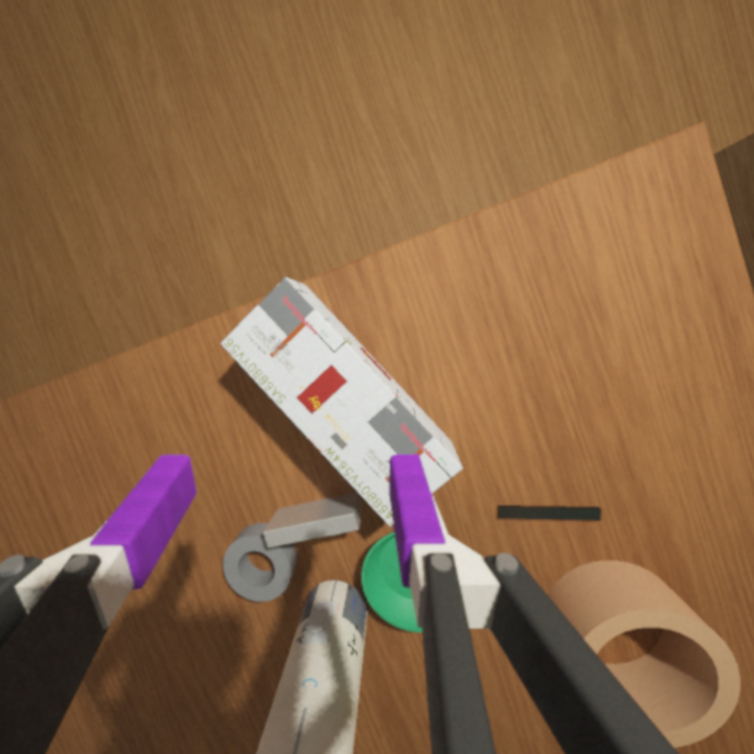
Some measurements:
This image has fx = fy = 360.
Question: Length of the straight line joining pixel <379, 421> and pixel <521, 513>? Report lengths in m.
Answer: 0.146

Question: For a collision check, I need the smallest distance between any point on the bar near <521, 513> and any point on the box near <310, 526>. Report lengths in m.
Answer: 0.107

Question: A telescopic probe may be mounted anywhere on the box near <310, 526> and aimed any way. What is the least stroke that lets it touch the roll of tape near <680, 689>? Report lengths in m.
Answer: 0.162

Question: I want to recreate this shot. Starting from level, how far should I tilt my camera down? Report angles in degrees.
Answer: 81

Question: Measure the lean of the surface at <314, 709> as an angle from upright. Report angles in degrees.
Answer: 0

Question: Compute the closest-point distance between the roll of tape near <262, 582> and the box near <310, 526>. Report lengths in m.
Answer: 0.006

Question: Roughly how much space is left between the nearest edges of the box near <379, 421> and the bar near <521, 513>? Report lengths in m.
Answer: 0.062

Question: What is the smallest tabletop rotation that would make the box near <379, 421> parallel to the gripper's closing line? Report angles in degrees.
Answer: 47

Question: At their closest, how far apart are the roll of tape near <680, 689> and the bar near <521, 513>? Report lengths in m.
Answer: 0.034

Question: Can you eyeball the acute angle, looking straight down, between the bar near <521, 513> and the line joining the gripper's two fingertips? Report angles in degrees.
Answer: 3

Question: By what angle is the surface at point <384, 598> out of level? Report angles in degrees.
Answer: 56

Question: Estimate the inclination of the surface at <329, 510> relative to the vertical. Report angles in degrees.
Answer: 0

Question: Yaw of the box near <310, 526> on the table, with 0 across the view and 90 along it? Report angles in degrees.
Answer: 16

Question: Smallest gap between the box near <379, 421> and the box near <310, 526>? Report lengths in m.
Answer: 0.021

